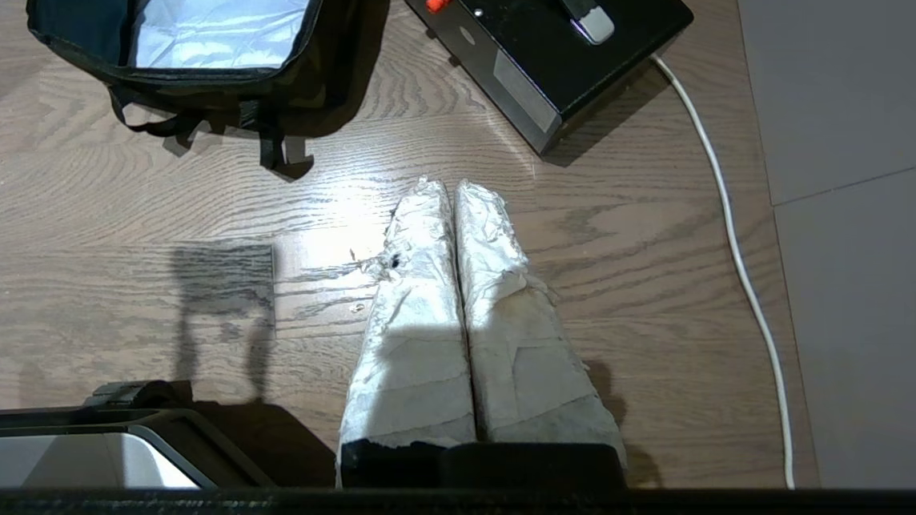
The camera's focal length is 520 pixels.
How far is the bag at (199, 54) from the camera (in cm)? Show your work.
True size ~ 35.2 cm
Endpoints: (55, 54), (378, 54)
Apparent size = 378 - 55 = 323 px
Distance from the camera = focal length * true size / apparent size = 520 * 35.2 / 323 = 56.7 cm
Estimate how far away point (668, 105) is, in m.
0.622
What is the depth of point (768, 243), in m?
0.597
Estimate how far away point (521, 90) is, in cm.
52.4
